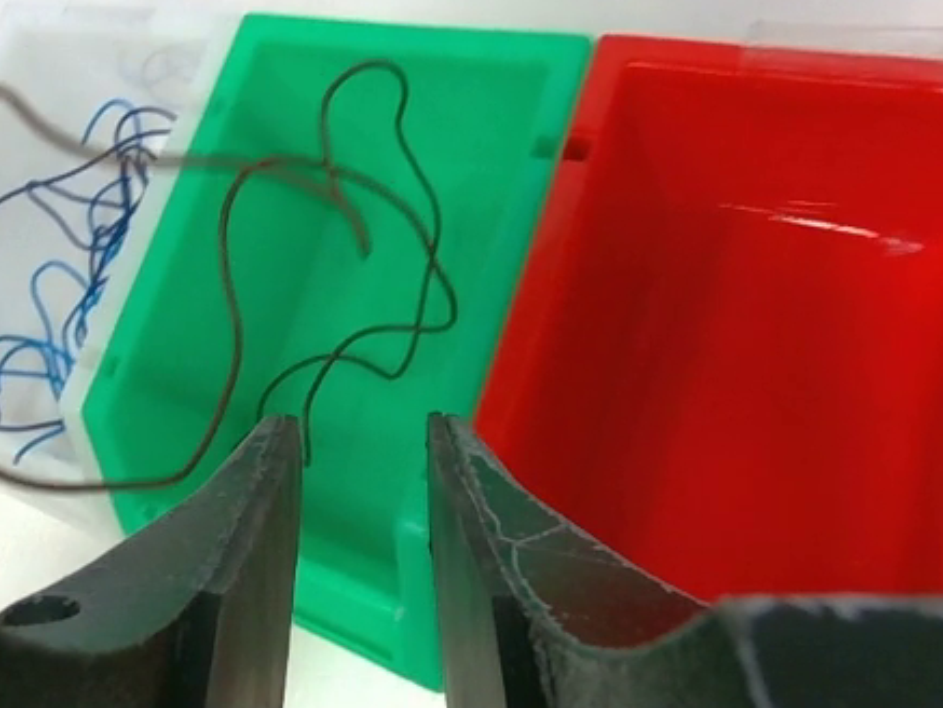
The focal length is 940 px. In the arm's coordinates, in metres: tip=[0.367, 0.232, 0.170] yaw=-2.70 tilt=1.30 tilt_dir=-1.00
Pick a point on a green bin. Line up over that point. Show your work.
Green bin: pixel (497, 128)
Where the gripper would land: (580, 556)
Error right in the image ≈ -0.005 m
Error up in the image ≈ 0.130 m
Image right, in the arm's axes = (cos(yaw), sin(yaw)) = (cos(-2.70), sin(-2.70)) = (-0.904, -0.427)
Image up, in the arm's axes = (-sin(yaw), cos(yaw)) = (0.427, -0.904)
Move = error right * image right + error up * image up = -0.005 * (-0.904, -0.427) + 0.130 * (0.427, -0.904) = (0.060, -0.115) m
New position = tip + move = (0.367, 0.232) + (0.060, -0.115) = (0.427, 0.117) m
Distance to move = sqrt(0.060^2 + (-0.115)^2) = 0.130 m
Already lined up (within 0.02 m)? 0.130 >= 0.02, so no
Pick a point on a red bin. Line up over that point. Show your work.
Red bin: pixel (797, 346)
Where the gripper would land: (580, 556)
Error right in the image ≈ 0.071 m
Error up in the image ≈ 0.056 m
Image right, in the arm's axes = (cos(yaw), sin(yaw)) = (cos(-2.70), sin(-2.70)) = (-0.904, -0.427)
Image up, in the arm's axes = (-sin(yaw), cos(yaw)) = (0.427, -0.904)
Move = error right * image right + error up * image up = 0.071 * (-0.904, -0.427) + 0.056 * (0.427, -0.904) = (-0.040, -0.081) m
New position = tip + move = (0.367, 0.232) + (-0.040, -0.081) = (0.327, 0.151) m
Distance to move = sqrt((-0.040)^2 + (-0.081)^2) = 0.090 m
Already lined up (within 0.02 m)? 0.090 >= 0.02, so no
